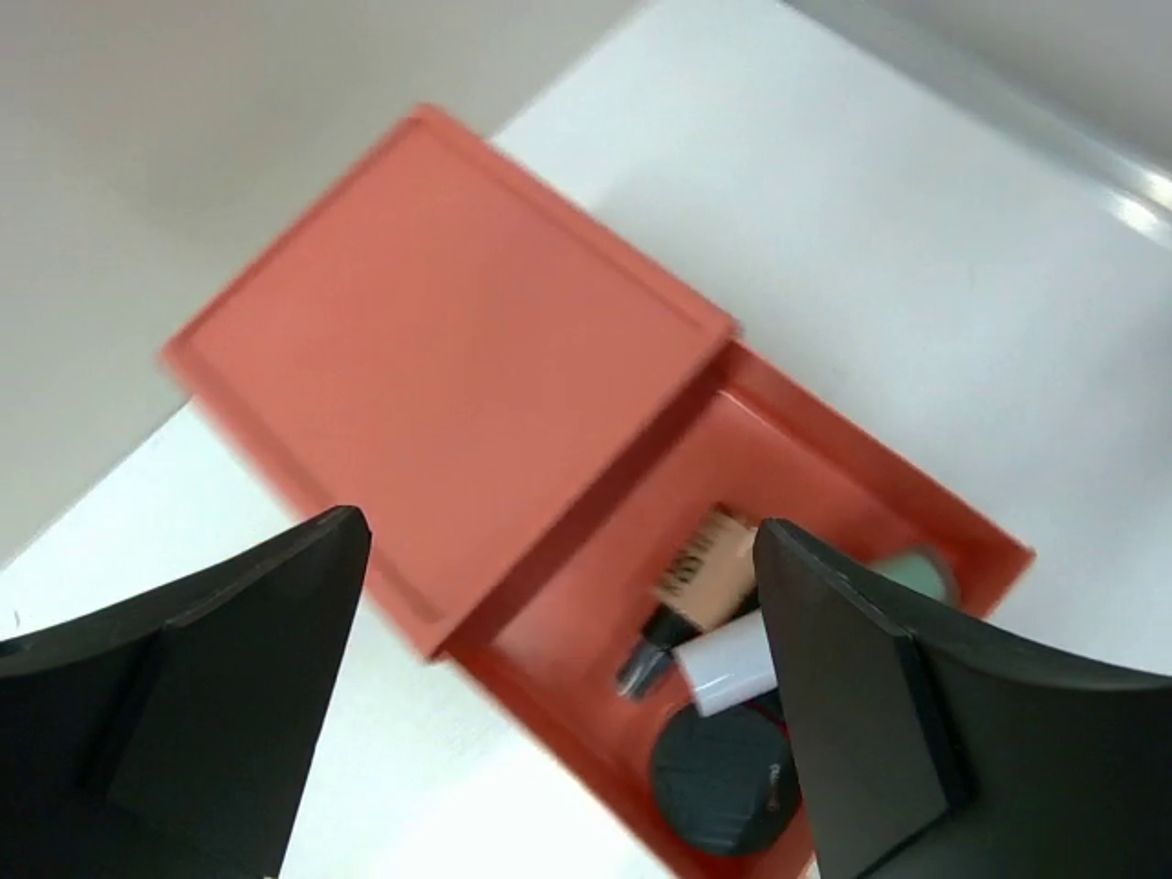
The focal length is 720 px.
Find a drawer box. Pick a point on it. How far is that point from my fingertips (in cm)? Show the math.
Where the fingertips would meet: pixel (556, 526), depth: about 14.9 cm
Drawer box: pixel (449, 358), depth: about 31.7 cm
Forward = object depth - fingertip depth = 31.7 - 14.9 = 16.8 cm
Right of the fingertips: about -5.4 cm
Down from the fingertips: about -5.5 cm
Total distance = sqrt(forward^2 + right^2 + down^2) = sqrt(16.8^2 + (-5.4)^2 + (-5.5)^2) = 18.5 cm
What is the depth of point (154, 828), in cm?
7.9
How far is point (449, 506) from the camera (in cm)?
29.7
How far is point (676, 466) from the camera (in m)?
0.359
